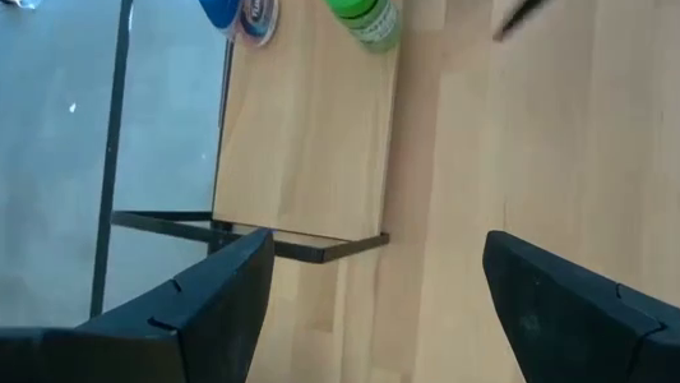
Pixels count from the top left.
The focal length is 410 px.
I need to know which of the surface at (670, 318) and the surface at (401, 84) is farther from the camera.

the surface at (401, 84)

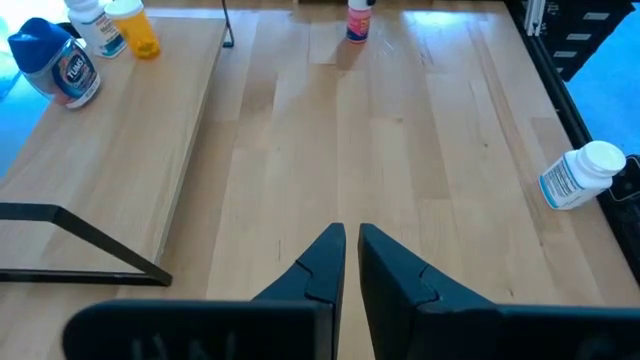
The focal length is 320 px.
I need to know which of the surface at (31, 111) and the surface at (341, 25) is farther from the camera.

the surface at (341, 25)

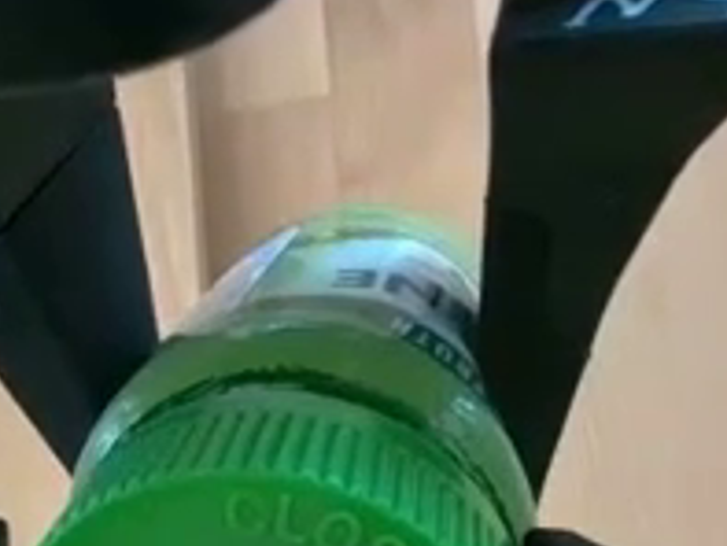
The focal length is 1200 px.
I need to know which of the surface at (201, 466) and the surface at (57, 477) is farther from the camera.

the surface at (57, 477)

